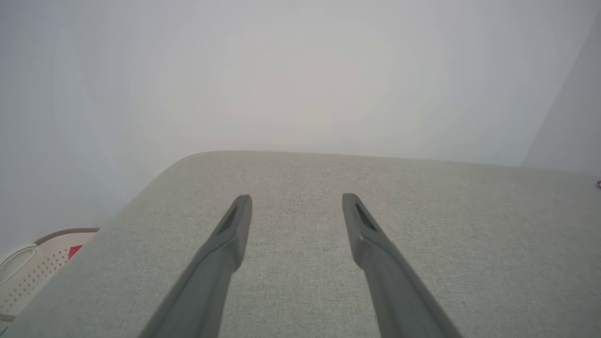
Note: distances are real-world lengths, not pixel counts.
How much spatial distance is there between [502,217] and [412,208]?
0.117 metres

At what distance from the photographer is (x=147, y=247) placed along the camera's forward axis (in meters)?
0.270

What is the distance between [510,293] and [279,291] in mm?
232

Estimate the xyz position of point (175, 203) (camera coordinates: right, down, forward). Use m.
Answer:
(-0.185, 0.061, 0.343)

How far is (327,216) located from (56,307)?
0.300 m

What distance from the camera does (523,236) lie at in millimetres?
268

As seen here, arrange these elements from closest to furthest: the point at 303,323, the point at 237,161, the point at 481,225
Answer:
the point at 303,323, the point at 481,225, the point at 237,161

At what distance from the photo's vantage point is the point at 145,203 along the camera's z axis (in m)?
0.343

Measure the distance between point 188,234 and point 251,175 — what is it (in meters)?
0.140

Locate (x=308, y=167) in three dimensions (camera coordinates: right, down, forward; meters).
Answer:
(0.016, 0.009, 0.407)

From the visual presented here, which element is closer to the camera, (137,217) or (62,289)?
(62,289)

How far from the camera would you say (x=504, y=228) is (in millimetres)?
278

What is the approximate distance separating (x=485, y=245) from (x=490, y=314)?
8.2 centimetres

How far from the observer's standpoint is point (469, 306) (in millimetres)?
210

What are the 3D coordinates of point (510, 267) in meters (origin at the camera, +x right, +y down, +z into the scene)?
(0.229, 0.114, 0.237)

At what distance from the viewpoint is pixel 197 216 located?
31.4cm

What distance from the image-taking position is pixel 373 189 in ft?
1.134

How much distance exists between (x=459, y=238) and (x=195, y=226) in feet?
1.077

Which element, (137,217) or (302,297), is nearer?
(302,297)

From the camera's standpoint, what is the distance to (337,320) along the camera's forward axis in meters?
0.206

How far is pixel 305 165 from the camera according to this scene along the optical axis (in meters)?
0.411

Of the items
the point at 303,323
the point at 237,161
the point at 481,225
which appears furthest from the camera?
the point at 237,161

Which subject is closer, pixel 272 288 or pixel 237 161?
pixel 272 288
